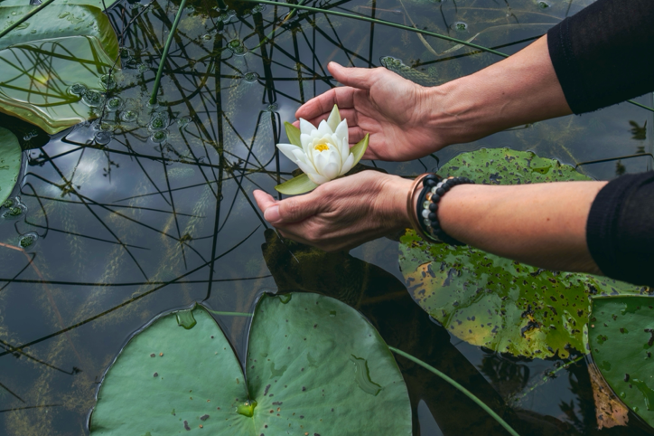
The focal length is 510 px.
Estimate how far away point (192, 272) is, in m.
0.624
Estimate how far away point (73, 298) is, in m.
0.607
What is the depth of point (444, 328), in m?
0.586
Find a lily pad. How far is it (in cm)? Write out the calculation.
Position in the image: (500, 280)
Opposite edges: (444, 165), (547, 356)
Apparent size = sqrt((547 - 444)^2 + (356 - 165)^2) = 217 px
Real size ≈ 24.1 cm
Distance from the camera = focal length * real size / apparent size = 510 * 24.1 / 217 = 56.6 cm
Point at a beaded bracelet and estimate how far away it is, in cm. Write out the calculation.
Position in the image: (432, 207)
Opposite edges: (430, 241), (439, 176)
Apparent size = sqrt((439 - 430)^2 + (241 - 176)^2) = 66 px
Real size ≈ 6.3 cm
Distance from the camera = focal length * real size / apparent size = 510 * 6.3 / 66 = 48.7 cm
